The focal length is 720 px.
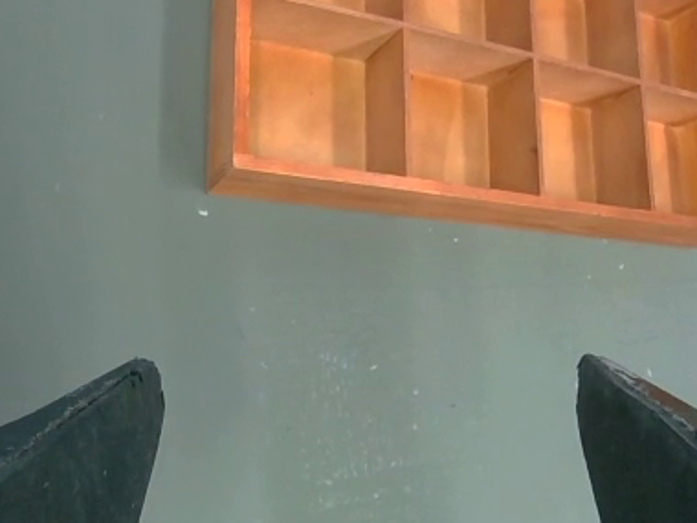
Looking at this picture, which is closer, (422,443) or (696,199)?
(422,443)

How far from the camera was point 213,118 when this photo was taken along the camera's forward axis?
1.165 ft

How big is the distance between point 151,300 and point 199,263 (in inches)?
1.15

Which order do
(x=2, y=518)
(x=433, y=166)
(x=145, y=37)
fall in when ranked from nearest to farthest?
(x=2, y=518) → (x=145, y=37) → (x=433, y=166)

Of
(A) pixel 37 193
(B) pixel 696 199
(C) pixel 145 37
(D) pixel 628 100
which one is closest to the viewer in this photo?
(A) pixel 37 193

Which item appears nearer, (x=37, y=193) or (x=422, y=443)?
(x=37, y=193)

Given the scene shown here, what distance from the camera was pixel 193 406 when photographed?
0.34 m

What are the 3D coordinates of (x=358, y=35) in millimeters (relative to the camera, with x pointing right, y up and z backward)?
(5, 120, -386)

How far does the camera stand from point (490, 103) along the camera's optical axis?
0.44 meters

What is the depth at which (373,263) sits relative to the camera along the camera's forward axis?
39.2 centimetres

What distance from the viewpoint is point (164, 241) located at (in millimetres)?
346

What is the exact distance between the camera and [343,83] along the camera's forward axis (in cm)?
39.9

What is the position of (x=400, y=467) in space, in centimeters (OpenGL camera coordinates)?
(2.8, -11.0, -37.8)

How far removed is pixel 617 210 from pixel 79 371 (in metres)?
0.30

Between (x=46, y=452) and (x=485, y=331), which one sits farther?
(x=485, y=331)

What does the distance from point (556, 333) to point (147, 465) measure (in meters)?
0.34

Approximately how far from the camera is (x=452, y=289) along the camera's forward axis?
1.345 feet

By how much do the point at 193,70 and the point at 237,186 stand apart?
6.9cm

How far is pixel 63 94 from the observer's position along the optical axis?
0.34 m

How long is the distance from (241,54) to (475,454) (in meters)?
0.25

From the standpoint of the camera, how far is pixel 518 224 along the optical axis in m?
0.43

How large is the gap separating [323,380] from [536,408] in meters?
0.14

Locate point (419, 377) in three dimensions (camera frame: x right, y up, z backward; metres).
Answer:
(0.039, -0.064, -0.392)
